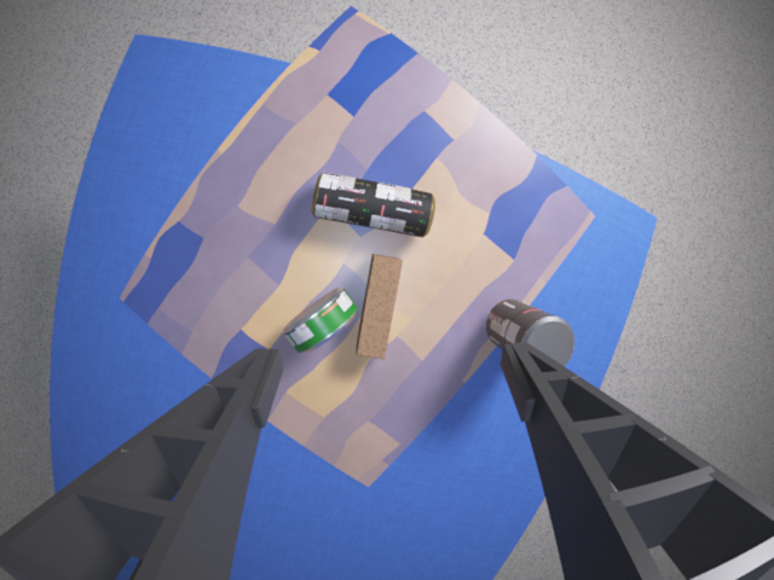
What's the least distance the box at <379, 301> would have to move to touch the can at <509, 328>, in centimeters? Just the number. 12.5
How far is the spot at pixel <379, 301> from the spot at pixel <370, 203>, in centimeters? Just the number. 11.0
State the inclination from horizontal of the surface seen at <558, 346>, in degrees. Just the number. 0
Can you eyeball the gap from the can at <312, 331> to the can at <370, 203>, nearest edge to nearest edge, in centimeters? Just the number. 7.3
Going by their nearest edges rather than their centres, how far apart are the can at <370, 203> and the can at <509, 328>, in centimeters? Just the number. 13.0
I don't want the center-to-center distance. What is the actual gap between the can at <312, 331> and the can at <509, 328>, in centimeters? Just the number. 16.6
